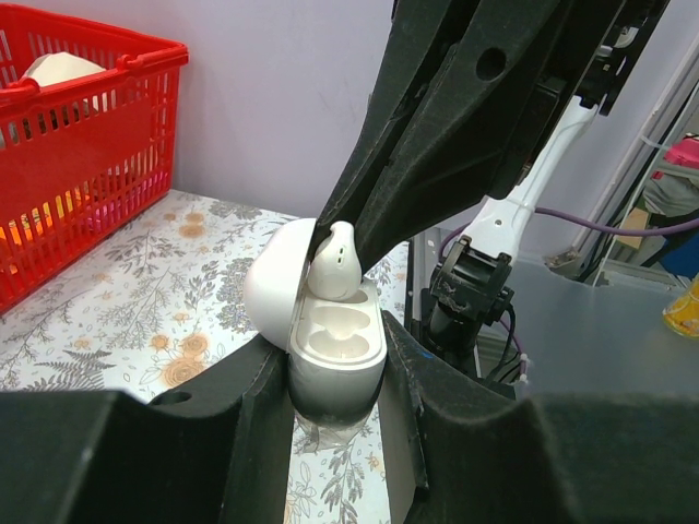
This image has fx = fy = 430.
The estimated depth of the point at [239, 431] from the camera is 6.2 cm.
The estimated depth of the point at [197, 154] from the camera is 76.6 cm.
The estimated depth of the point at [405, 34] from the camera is 13.6 cm.
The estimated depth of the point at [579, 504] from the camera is 2.9 cm.
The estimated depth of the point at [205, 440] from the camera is 4.7 cm.
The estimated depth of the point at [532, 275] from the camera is 73.0 cm.
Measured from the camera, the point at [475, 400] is 7.4 cm away.
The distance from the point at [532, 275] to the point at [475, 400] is 72.3 cm.
